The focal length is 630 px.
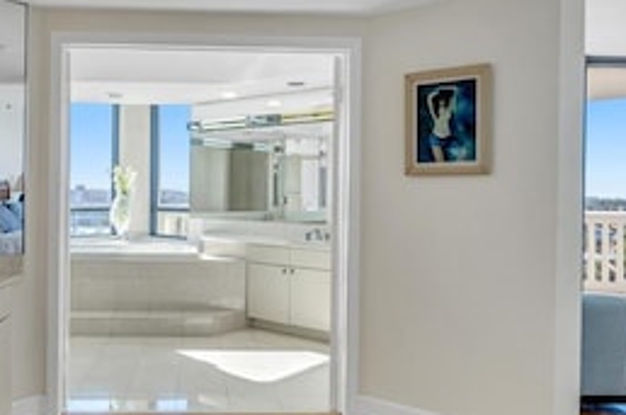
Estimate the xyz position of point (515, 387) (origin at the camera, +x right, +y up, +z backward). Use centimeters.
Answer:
(91, -84, -319)

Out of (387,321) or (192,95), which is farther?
(192,95)

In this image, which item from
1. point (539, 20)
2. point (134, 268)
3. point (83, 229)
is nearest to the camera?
point (539, 20)

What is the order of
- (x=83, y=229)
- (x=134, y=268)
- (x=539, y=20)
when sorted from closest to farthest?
(x=539, y=20), (x=134, y=268), (x=83, y=229)

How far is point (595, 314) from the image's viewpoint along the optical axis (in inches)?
152

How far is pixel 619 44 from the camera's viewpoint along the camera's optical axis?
611 cm

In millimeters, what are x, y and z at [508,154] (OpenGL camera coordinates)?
(881, 253, -3190)

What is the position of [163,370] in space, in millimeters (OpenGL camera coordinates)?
(-1088, -1157, -4390)

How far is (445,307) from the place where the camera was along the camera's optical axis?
3.38 metres

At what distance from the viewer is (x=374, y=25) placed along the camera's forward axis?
11.7ft

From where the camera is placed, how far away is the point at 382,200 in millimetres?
3574

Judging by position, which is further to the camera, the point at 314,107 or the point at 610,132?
the point at 610,132

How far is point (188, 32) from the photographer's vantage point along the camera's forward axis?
11.0 feet

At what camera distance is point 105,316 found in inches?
216

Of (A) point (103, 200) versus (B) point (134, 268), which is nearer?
(B) point (134, 268)

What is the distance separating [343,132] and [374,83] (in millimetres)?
311

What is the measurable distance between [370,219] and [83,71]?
288 cm

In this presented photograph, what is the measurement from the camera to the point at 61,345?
333cm

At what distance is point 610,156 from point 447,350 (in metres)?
4.95

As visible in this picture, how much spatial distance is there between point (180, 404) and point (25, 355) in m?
0.97

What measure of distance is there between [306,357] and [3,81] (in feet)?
9.93

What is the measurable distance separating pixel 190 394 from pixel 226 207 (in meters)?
3.03

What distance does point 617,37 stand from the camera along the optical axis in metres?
5.82
